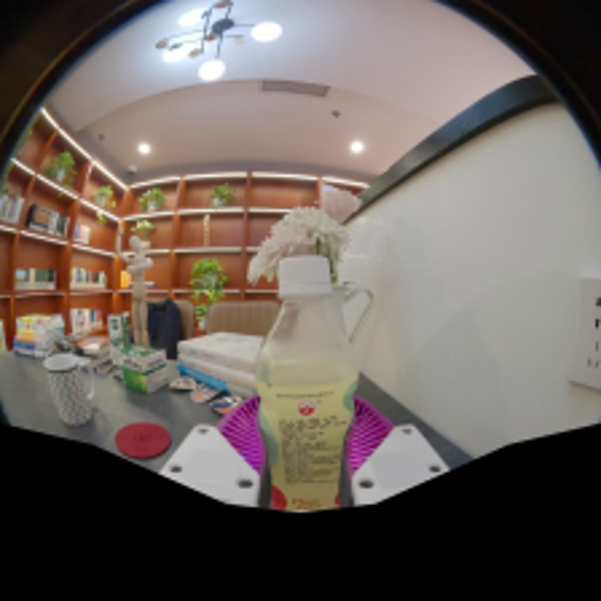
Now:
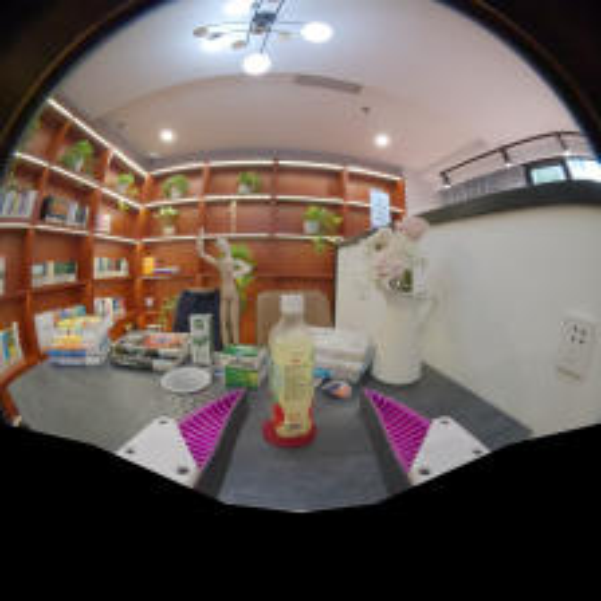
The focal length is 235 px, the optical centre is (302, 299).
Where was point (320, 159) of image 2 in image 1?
[295, 170]
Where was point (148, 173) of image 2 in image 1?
[128, 186]
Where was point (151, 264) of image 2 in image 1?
[128, 277]
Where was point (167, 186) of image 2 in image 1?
[144, 199]
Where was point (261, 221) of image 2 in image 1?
[234, 234]
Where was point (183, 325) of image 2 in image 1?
hidden
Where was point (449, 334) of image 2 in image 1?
[394, 340]
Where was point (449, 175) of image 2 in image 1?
hidden
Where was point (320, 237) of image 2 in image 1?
hidden
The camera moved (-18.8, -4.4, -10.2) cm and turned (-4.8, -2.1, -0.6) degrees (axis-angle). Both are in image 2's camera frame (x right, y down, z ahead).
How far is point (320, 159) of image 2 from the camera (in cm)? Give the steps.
Same point in image 1: (295, 170)
Lens distortion: too large to triangulate
Estimated depth ≈ 236.0 cm
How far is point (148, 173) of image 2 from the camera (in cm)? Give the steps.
Same point in image 1: (128, 186)
Lens distortion: too large to triangulate
Estimated depth ≈ 207.3 cm
